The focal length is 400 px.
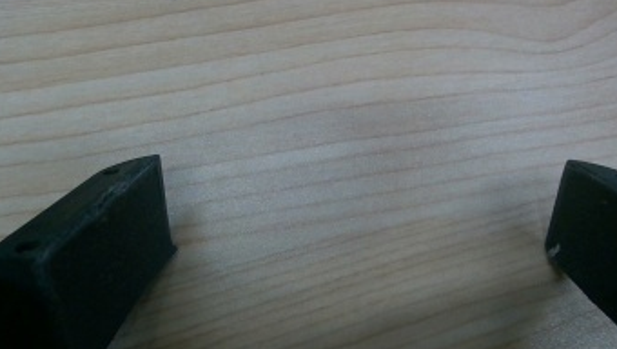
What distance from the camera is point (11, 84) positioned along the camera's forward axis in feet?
0.383

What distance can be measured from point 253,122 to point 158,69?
35 millimetres

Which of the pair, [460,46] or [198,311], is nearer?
[198,311]

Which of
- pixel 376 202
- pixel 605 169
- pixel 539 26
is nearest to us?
pixel 605 169

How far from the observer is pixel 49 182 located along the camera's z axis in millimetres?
104

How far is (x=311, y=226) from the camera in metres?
0.098

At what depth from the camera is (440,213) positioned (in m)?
0.098

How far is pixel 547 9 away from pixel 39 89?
15.9cm

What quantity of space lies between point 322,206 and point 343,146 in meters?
0.018

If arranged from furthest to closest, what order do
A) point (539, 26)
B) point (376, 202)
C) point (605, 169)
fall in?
point (539, 26), point (376, 202), point (605, 169)

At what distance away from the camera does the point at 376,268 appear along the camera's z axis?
3.69 inches

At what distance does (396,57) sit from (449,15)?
2.5cm

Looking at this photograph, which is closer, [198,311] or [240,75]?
[198,311]

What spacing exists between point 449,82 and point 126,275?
9.6cm

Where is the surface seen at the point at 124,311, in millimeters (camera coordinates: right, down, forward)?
(-33, 24, 72)

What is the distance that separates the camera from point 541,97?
111mm

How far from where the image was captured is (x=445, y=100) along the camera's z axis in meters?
0.111

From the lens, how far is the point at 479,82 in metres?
0.113

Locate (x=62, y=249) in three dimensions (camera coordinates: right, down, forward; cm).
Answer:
(-3.5, 1.1, 5.8)

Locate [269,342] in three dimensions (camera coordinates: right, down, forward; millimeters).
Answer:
(-8, 37, 88)

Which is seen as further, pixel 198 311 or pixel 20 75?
pixel 20 75

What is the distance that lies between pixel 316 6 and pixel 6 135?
98 millimetres

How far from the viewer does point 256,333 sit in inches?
3.50
